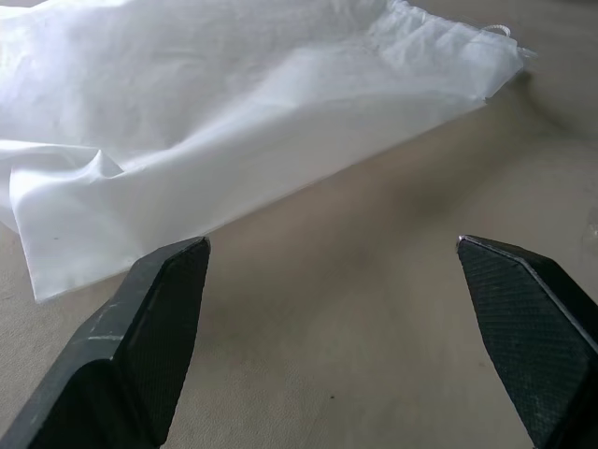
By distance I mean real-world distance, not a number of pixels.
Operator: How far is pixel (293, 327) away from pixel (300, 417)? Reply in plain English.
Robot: Close to 0.030 metres.
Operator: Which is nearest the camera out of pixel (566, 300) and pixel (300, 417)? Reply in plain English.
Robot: That would be pixel (566, 300).
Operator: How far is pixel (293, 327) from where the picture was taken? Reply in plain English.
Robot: Looks like 0.135 metres.
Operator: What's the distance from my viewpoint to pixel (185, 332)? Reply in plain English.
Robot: Somewhere near 0.079 metres.
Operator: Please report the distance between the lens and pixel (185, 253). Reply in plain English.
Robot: I'd estimate 0.082 metres.
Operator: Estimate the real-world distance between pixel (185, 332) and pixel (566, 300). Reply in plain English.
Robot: ~0.074 metres
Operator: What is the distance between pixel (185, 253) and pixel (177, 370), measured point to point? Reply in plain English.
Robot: Roughly 0.025 metres in a straight line.
